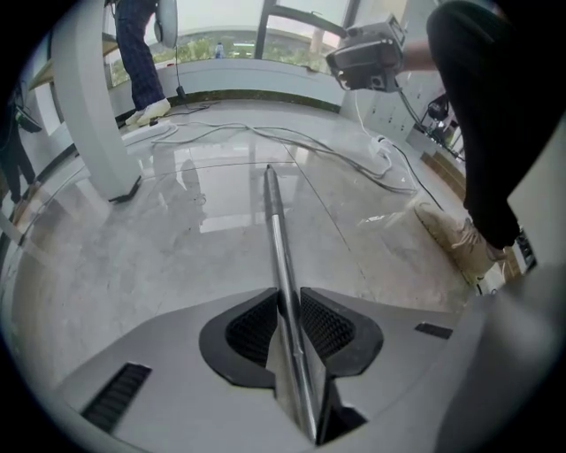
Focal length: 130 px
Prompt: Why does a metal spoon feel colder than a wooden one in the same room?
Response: Metal conducts heat away from your hand faster than wood does.

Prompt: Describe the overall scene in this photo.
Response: A fisheye view shows an indoor room with a shiny pale floor, cables lying across it and windows at the back. Parts of a few people are visible around the edges, and one of them is holding a grey device. In the foreground is a grey gripper.

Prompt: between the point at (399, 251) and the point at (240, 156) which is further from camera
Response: the point at (240, 156)

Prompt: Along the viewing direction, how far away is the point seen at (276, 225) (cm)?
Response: 15.2 centimeters

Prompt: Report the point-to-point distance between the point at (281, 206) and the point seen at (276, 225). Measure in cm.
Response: 3.0 centimeters

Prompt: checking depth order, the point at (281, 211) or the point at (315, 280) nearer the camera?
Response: the point at (315, 280)

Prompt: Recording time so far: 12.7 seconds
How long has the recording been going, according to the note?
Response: 12.7 seconds

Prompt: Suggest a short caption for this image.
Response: Gripper holding a metal rod indoors

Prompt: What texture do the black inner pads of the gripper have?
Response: They have a textured surface of small raised bumps or ridges.

